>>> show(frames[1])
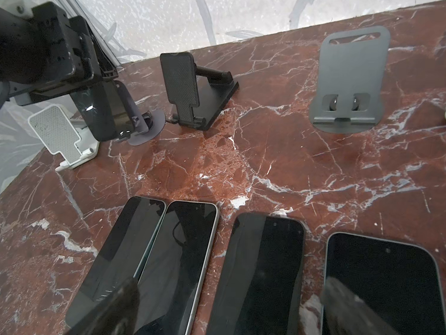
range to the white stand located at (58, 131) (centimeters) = 37
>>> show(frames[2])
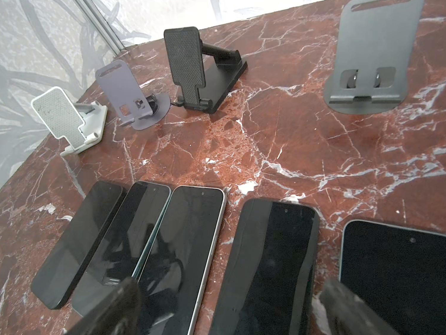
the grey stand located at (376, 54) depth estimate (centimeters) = 18
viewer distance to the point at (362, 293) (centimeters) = 13
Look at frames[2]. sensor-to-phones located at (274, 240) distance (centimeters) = 18
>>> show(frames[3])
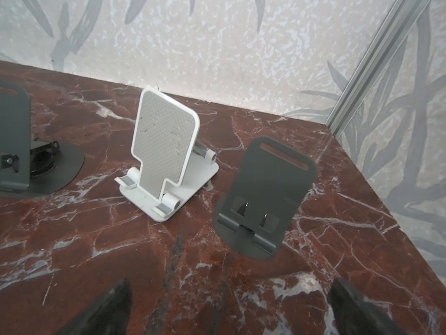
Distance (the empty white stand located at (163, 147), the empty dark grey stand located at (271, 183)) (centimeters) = 10
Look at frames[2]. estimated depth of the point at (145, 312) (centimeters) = 19
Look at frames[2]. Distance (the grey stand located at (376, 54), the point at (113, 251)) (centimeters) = 33
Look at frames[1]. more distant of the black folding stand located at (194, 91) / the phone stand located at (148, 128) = phone stand
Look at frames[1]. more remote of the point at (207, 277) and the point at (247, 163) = point at (247, 163)
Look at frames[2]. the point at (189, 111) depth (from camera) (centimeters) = 34
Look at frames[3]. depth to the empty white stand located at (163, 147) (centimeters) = 19
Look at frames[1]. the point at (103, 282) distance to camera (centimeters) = 23
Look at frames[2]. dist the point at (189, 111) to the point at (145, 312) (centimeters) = 26
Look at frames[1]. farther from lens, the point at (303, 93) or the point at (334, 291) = point at (303, 93)
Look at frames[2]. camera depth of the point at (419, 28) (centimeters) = 25
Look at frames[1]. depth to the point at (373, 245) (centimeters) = 16
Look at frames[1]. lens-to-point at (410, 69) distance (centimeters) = 25
